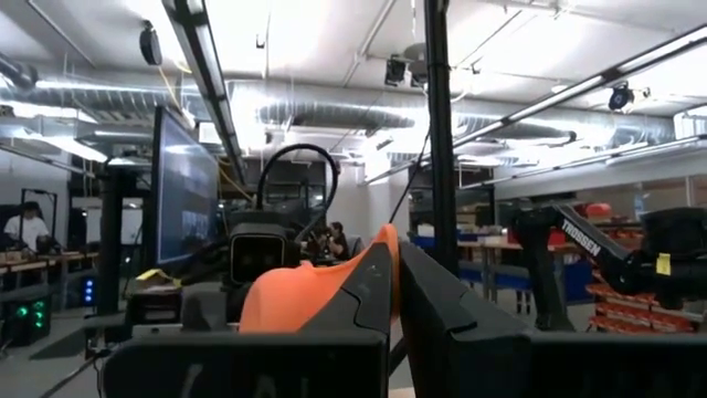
Estimate how far from the lens the surface at column 428, row 37 is. Reply in plain English.
0.72m or so.

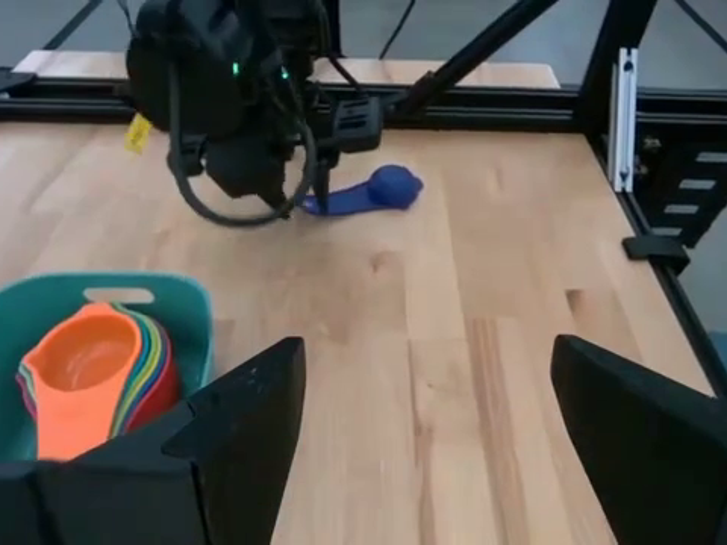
Estimate how far from the lens the surface at column 526, row 412 is. Reply in plain English.
0.35m or so.

